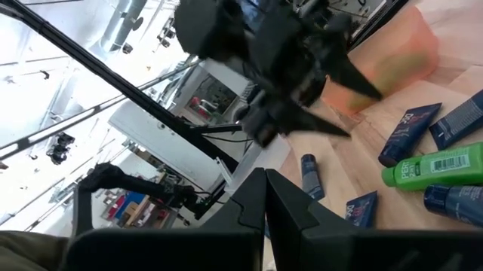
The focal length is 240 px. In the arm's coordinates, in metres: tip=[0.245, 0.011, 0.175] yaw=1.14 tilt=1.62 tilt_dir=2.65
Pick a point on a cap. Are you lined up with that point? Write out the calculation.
Cap: at (436, 191)
Going straight down, the gripper lands: below the image
Error right in the image ≈ 0.056 m
Error up in the image ≈ 0.099 m
Image right, in the arm's axes = (cos(yaw), sin(yaw)) = (cos(1.14), sin(1.14)) = (0.418, 0.909)
Image up, in the arm's axes = (-sin(yaw), cos(yaw)) = (-0.909, 0.418)
Move = error right * image right + error up * image up = 0.056 * (0.418, 0.909) + 0.099 * (-0.909, 0.418) = (-0.067, 0.092) m
Goal = tip + move = (0.245, 0.011) + (-0.067, 0.092) = (0.178, 0.103) m
Distance to move = sqrt((-0.067)^2 + 0.092^2) = 0.114 m
Lined up (within 0.02 m)? 0.114 >= 0.02, so no
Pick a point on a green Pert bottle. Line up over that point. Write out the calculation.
Green Pert bottle: at (451, 166)
Going straight down, the gripper lands: below the image
Error right in the image ≈ 0.082 m
Error up in the image ≈ 0.109 m
Image right, in the arm's axes = (cos(yaw), sin(yaw)) = (cos(1.14), sin(1.14)) = (0.418, 0.909)
Image up, in the arm's axes = (-sin(yaw), cos(yaw)) = (-0.909, 0.418)
Move = error right * image right + error up * image up = 0.082 * (0.418, 0.909) + 0.109 * (-0.909, 0.418) = (-0.065, 0.120) m
Goal = tip + move = (0.245, 0.011) + (-0.065, 0.120) = (0.180, 0.131) m
Distance to move = sqrt((-0.065)^2 + 0.120^2) = 0.136 m
Already lined up (within 0.02 m)? 0.136 >= 0.02, so no
